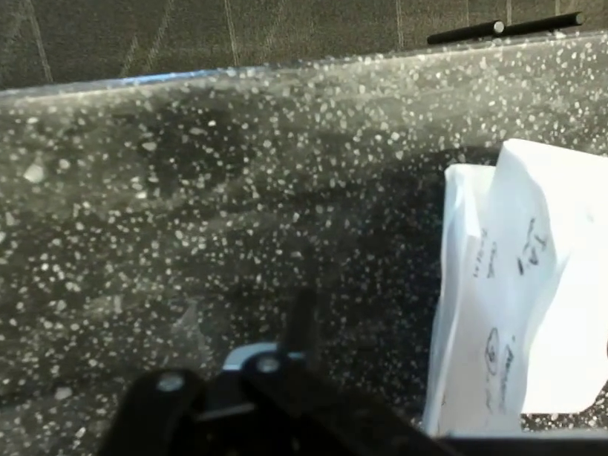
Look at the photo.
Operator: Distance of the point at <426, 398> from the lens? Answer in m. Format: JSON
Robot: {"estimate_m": 0.210}
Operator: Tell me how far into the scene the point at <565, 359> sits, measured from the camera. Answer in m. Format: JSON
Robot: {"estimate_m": 0.196}
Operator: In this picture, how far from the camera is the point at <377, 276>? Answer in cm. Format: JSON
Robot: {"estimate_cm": 19.7}
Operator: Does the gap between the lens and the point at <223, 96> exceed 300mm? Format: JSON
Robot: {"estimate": false}
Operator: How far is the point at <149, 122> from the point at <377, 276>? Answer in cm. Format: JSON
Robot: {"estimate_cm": 9.2}
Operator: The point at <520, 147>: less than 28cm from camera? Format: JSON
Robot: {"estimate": true}
